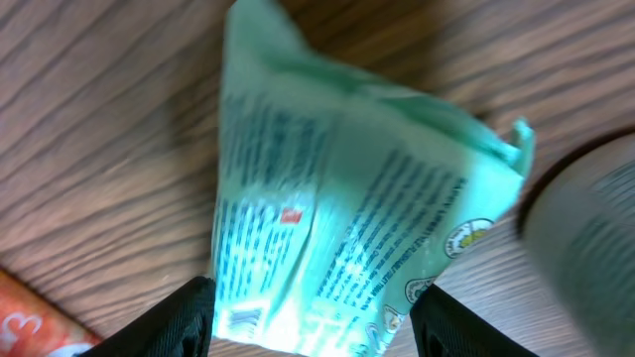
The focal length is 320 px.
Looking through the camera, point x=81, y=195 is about 4.4 in away.
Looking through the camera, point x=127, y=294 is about 5.4 in away.
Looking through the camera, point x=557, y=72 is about 3.4 in away.
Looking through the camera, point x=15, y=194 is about 4.4 in away.
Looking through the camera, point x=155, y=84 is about 3.6 in away.
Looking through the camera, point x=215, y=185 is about 4.2 in away.
